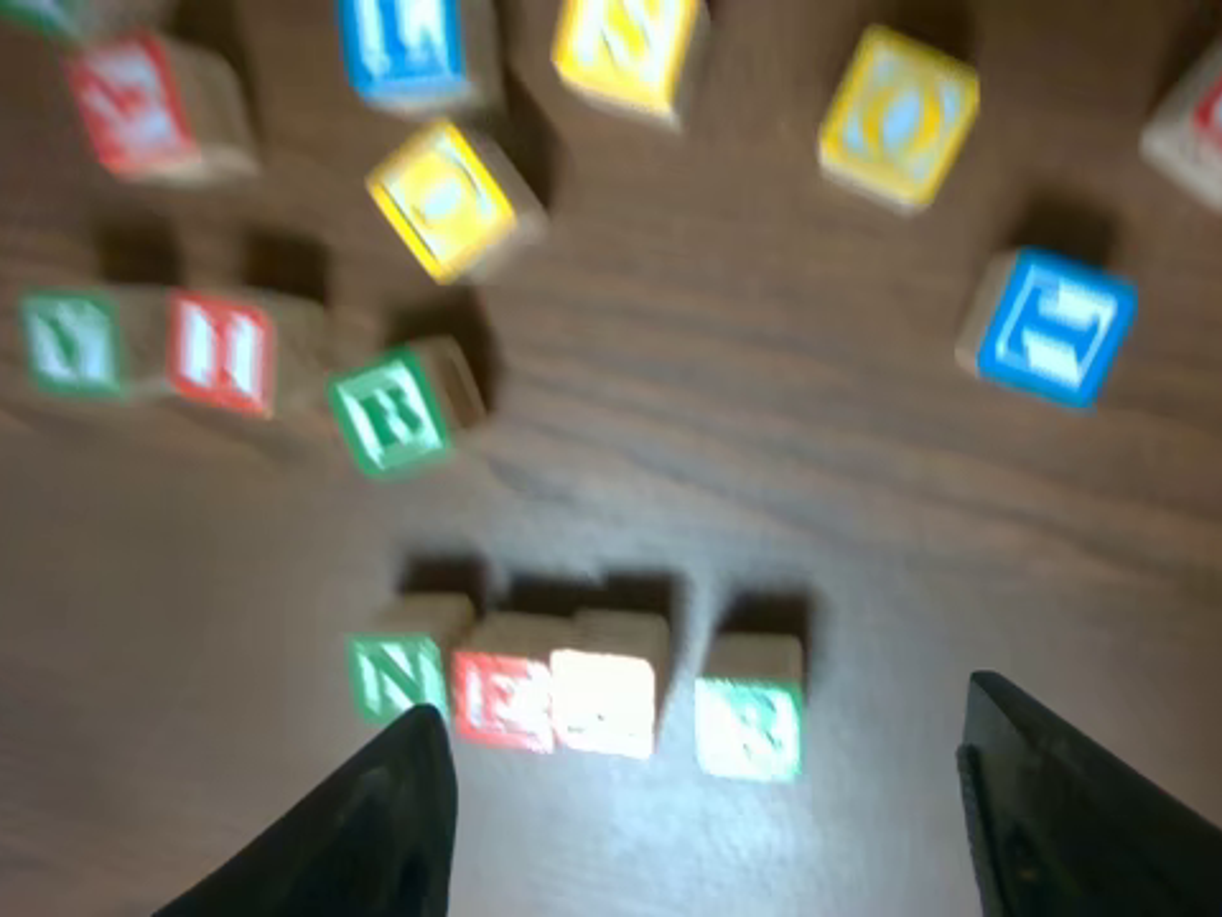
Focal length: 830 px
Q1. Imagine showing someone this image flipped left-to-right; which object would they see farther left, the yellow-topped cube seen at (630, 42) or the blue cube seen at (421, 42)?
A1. the yellow-topped cube

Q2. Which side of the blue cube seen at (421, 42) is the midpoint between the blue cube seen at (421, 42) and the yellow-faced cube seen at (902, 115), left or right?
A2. right

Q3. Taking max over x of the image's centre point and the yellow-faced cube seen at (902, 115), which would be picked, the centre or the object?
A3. the object

